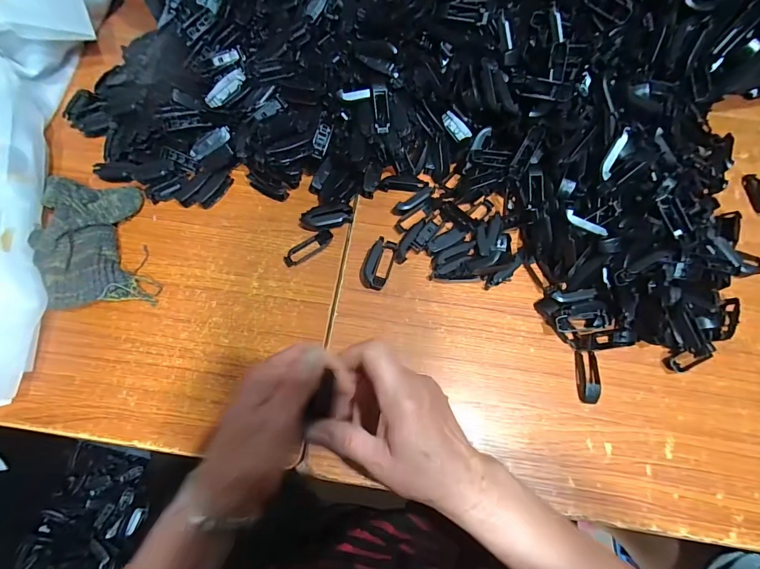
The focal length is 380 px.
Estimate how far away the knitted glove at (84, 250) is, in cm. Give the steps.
Endpoints: (68, 178), (68, 309)
Real size ≈ 13.7 cm
Size in pixels = 309 − 178 = 131 px
Distance = focal length × real size ÷ size in pixels = 380 × 13.7 ÷ 131 = 39.7 cm
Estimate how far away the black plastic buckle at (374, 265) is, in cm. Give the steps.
Endpoints: (387, 240), (368, 288)
Real size ≈ 5.6 cm
Size in pixels = √((387 − 368)² + (288 − 240)²) = 52 px
Distance = focal length × real size ÷ size in pixels = 380 × 5.6 ÷ 52 = 40.9 cm
